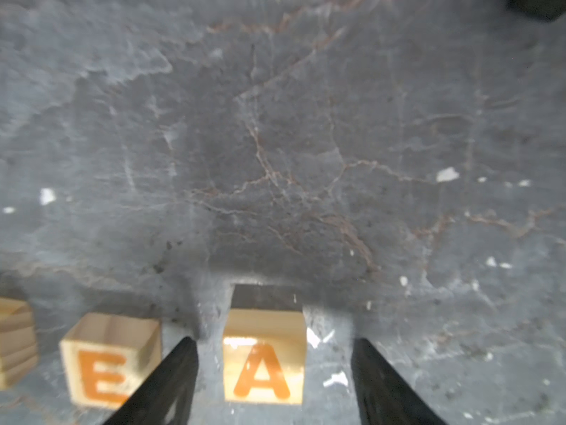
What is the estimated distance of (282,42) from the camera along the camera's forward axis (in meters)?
0.067

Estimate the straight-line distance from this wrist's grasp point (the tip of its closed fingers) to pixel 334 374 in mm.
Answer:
30

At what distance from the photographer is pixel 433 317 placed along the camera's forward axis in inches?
3.76

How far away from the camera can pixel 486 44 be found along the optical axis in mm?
68

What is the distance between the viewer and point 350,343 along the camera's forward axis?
0.099 m

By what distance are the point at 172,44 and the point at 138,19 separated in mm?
10

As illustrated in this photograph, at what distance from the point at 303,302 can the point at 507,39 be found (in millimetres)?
98

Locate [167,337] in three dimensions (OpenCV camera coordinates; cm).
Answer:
(-4.9, 4.9, 9.9)

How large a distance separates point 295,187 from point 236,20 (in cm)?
4.8

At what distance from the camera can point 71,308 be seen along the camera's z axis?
0.094 metres

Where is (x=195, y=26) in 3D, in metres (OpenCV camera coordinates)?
(-0.024, -0.049, 0.066)

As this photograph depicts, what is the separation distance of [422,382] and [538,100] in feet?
0.351

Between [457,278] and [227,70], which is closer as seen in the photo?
[227,70]

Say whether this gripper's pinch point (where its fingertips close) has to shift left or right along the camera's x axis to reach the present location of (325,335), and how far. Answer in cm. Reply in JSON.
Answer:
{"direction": "right", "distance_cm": 1.9}

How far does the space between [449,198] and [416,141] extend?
0.073ft

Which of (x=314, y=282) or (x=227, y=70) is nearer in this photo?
(x=227, y=70)

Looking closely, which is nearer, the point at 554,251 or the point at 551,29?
the point at 551,29

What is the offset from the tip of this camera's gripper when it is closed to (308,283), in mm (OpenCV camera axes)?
(11, -25, -4)

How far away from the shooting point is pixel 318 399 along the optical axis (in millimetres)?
109

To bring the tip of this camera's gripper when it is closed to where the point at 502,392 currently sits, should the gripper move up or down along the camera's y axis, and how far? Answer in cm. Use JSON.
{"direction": "down", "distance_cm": 2.4}

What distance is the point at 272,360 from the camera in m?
0.084

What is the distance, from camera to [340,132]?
7.5cm

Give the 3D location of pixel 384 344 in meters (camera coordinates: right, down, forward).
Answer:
(0.042, 0.051, 0.100)

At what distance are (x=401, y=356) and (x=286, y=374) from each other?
52 millimetres

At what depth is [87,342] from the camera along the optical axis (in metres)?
0.083
